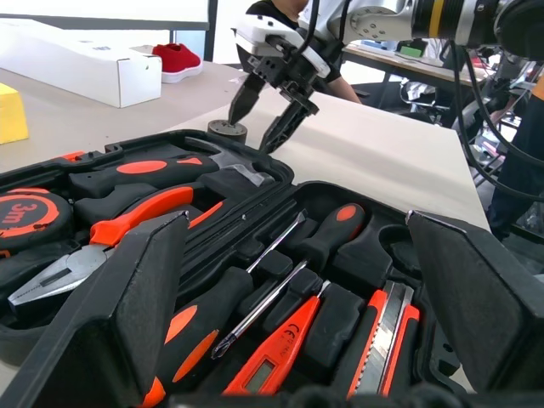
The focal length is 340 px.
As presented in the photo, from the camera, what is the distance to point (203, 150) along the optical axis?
331 millimetres

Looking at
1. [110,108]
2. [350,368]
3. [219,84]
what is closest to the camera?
[350,368]

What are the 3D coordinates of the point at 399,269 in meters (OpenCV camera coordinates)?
(0.091, 0.045, 0.236)

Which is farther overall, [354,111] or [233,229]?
[354,111]

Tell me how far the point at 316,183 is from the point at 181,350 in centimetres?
19.1

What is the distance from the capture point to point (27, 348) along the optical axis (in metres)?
0.135

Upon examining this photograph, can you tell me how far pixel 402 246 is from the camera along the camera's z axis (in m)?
0.256

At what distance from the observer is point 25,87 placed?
451 mm

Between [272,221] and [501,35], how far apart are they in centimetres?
27.0

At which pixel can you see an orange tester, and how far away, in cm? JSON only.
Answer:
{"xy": [272, 356], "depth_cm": 15.1}

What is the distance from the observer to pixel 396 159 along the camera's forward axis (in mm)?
479

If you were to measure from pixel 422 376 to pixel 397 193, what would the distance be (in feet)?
0.838

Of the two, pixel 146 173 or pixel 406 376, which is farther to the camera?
pixel 146 173

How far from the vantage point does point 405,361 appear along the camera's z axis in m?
0.165

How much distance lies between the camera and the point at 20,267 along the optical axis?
0.164 meters

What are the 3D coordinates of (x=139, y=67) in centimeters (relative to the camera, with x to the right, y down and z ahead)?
(-18.1, -19.3, 46.2)

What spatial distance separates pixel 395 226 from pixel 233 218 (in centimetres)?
13.4

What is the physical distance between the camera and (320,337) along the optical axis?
0.540ft
